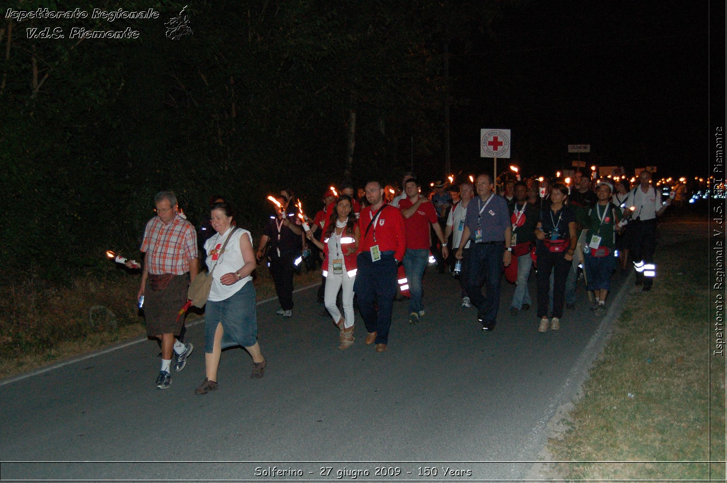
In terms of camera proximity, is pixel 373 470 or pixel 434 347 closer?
pixel 373 470

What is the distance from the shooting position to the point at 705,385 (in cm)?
620

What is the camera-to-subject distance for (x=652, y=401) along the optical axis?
5812 millimetres

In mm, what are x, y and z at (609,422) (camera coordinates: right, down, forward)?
(1998, 1471, 5371)

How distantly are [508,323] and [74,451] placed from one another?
6.35 metres

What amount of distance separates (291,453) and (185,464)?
792 millimetres

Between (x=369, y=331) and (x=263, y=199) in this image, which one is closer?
(x=369, y=331)

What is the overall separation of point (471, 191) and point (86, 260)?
6990 millimetres

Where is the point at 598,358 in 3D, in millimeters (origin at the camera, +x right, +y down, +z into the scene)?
(2674, 1331, 7535)

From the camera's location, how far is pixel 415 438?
5367mm

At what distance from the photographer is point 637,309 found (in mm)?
10375

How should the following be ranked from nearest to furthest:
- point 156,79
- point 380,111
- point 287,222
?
point 287,222
point 156,79
point 380,111

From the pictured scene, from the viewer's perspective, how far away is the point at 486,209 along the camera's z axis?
914cm

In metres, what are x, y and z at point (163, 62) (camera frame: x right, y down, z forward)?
(-4.51, -4.05, 14.96)

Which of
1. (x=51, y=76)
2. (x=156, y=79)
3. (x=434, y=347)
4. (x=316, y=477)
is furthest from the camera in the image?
(x=156, y=79)

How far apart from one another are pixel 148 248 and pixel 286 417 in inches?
93.8

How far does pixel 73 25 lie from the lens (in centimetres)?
1166

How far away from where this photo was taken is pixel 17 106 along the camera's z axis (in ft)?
36.2

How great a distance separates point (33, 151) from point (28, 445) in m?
6.74

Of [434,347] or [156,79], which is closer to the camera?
[434,347]

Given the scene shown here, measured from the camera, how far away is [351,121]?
2456 cm

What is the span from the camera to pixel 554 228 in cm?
915

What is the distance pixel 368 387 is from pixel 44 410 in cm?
315
